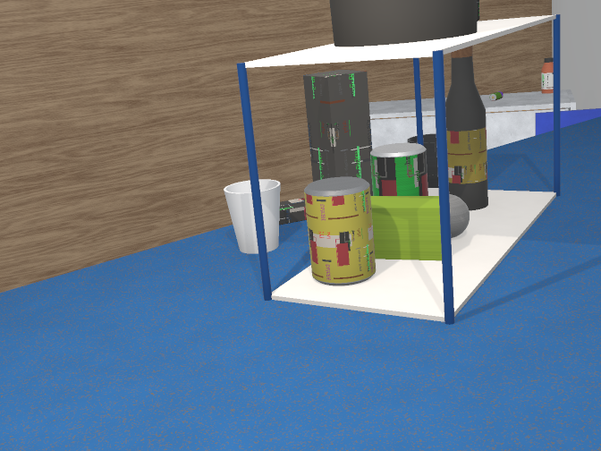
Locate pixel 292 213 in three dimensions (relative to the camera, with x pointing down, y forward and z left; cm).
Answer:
(-1.8, 113.6, 1.3)

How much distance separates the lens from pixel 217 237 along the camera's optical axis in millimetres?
1103

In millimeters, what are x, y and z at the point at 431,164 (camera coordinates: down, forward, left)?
(-100, 1247, -213)

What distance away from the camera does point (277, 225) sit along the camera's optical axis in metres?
1.019

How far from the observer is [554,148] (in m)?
1.123

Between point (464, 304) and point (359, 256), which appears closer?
point (464, 304)

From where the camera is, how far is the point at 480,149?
1075 millimetres

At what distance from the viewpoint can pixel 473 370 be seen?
653 mm

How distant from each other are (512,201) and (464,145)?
0.122 metres

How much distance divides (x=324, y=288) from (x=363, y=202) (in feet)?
0.348

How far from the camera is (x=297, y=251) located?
1.009 meters

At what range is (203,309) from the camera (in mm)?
842

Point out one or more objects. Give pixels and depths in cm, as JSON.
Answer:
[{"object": "can", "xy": [340, 230], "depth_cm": 83.4}, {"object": "box", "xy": [339, 124], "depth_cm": 113.9}, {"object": "cup", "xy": [246, 214], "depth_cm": 99.2}, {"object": "bottle", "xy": [466, 133], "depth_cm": 106.4}]

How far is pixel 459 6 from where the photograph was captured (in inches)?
32.47

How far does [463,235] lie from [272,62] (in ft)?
1.225

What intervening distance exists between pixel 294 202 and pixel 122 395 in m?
0.554

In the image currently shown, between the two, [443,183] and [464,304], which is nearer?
[443,183]
